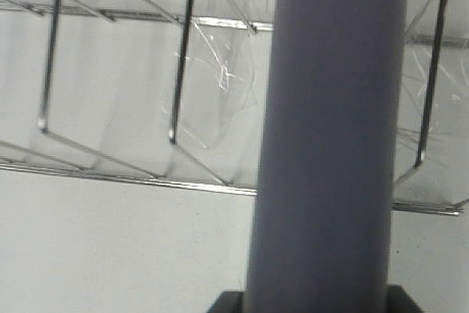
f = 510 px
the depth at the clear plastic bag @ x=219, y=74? 262 mm.
